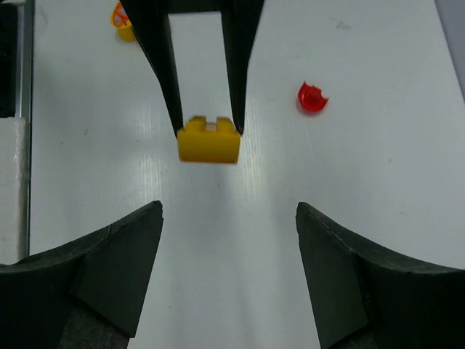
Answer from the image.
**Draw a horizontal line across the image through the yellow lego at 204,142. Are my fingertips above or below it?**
Below.

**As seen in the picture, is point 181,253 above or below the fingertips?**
Below.

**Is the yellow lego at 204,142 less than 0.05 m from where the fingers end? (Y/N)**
Y.

